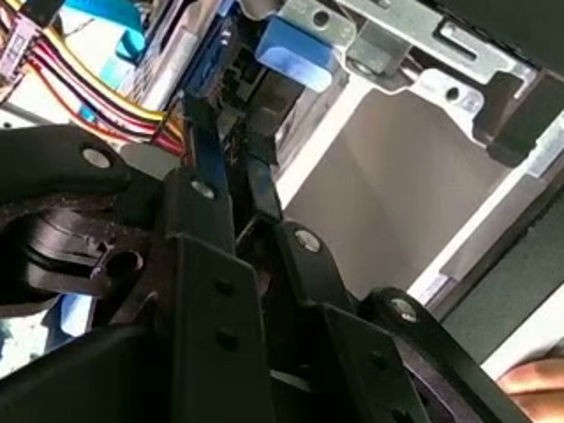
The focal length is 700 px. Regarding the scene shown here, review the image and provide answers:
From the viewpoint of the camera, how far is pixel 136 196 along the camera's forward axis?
0.116 meters

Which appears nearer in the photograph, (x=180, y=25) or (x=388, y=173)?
(x=180, y=25)

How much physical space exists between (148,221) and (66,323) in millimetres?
88

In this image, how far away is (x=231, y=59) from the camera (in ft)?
0.521

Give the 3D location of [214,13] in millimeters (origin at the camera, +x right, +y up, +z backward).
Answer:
(-16, 46, -160)

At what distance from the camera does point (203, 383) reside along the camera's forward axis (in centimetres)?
7.5

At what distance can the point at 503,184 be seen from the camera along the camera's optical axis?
171 mm

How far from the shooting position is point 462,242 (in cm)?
17.9

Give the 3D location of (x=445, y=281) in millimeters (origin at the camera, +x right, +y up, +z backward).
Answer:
(40, -17, -182)

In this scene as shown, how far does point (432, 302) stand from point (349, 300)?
0.236 feet

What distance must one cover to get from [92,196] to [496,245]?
0.108 metres

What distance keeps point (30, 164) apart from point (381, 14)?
0.264ft

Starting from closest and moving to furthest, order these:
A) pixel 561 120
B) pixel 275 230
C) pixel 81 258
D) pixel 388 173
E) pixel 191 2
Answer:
pixel 81 258
pixel 275 230
pixel 561 120
pixel 191 2
pixel 388 173

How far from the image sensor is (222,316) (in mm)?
88

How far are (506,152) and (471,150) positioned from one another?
3.9cm

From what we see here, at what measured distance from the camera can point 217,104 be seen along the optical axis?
6.38 inches

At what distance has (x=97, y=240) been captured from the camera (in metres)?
0.108

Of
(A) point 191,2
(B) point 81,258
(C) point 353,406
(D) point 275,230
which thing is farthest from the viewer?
(A) point 191,2

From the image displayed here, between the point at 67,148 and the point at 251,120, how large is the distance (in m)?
0.068

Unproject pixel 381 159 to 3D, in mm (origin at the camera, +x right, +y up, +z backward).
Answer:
(36, 20, -268)

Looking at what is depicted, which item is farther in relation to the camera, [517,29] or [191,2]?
[191,2]

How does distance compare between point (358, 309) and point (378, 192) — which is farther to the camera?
point (378, 192)

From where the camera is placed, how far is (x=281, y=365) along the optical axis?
0.346 ft
